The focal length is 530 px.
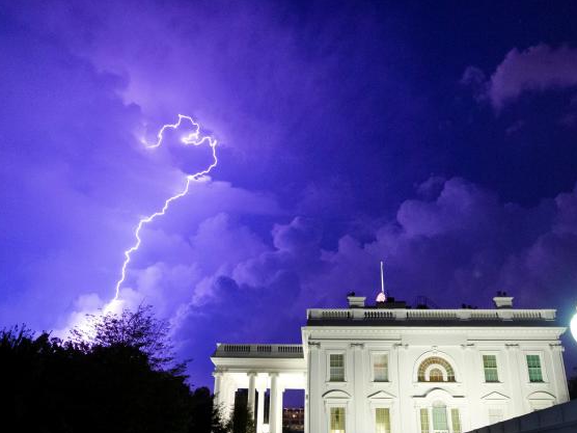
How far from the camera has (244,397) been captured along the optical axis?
193 feet

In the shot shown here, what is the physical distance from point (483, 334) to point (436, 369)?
537 cm

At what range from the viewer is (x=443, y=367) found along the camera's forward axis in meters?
47.2

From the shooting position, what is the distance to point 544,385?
45758 mm

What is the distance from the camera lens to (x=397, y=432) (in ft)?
145

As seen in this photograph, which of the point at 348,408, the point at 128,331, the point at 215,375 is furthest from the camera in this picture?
the point at 215,375

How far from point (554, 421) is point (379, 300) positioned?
108ft

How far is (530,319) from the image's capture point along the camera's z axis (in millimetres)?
48879

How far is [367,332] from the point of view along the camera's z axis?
4811 cm

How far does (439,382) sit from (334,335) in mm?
10122

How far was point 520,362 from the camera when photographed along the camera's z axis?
46.7 meters

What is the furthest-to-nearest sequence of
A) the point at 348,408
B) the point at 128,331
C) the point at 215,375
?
the point at 215,375 → the point at 348,408 → the point at 128,331

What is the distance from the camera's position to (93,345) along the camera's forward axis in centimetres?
2427

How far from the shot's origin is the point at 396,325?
47951mm

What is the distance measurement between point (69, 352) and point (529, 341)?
1565 inches

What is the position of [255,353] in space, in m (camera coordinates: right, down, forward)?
(-3.53, 15.30, 58.07)

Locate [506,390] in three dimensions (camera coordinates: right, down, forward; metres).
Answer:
(19.30, 15.48, 45.46)

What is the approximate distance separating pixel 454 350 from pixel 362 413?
404 inches

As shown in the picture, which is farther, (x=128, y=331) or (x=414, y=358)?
(x=414, y=358)

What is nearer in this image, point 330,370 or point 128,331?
point 128,331

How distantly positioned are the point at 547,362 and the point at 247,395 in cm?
3186

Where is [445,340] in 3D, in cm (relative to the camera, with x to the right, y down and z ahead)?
(1452, 1148, 4776)

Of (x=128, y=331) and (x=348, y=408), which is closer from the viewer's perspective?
(x=128, y=331)
